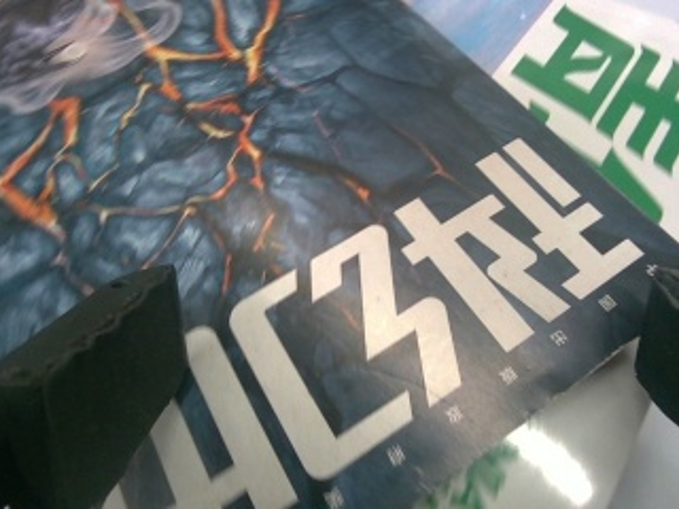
The z-distance from the camera to the green-lettered magazine located at [650, 117] is 12 centimetres.
In this image, the depth of the spot at [593, 425] is roughly 9 centimetres.
The spot at [141, 251] appears at a camera distance of 10 centimetres.
The estimated depth of the spot at [124, 416] from the camera is 7 centimetres.
Along the camera's viewing axis, the spot at [491, 240] is 9 centimetres out.
The camera sees the spot at [533, 433] at a depth of 8 centimetres.
Relative to the camera, the spot at [370, 174] sits at a depth of 10 centimetres.
The picture puts the spot at [323, 300] at a depth of 9 centimetres.
